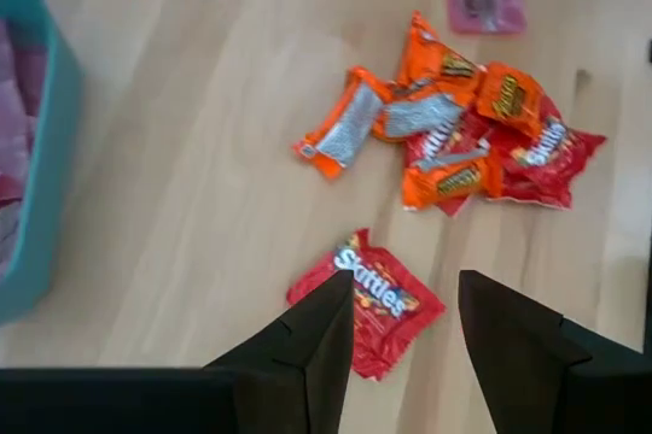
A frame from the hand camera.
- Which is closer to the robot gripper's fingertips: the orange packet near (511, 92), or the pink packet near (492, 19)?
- The orange packet.
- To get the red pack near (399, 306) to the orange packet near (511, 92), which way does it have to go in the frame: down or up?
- Up.
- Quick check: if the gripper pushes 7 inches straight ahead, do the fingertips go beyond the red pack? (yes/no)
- Yes.
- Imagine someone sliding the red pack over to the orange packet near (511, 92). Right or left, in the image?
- Right.
